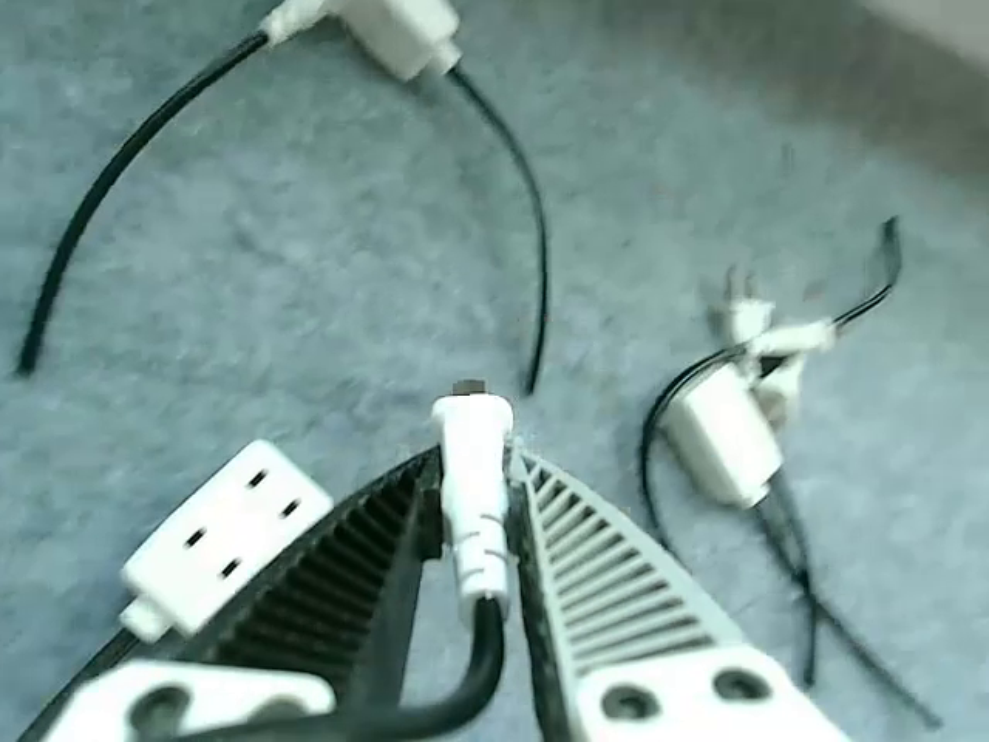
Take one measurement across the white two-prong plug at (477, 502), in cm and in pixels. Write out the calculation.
True size: about 1.1 cm
Opposite edges: (443, 506), (507, 499)
Size in pixels = sqrt((507 - 443)^2 + (506 - 499)^2) = 64 px
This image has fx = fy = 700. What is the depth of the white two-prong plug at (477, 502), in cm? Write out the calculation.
Distance from the camera = focal length * true size / size in pixels = 700 * 1.1 / 64 = 12.0 cm
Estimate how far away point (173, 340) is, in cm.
20.4
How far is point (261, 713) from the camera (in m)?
0.071
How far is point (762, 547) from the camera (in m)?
0.286
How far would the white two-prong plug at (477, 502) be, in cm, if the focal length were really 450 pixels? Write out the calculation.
Distance from the camera = focal length * true size / size in pixels = 450 * 1.1 / 64 = 7.7 cm
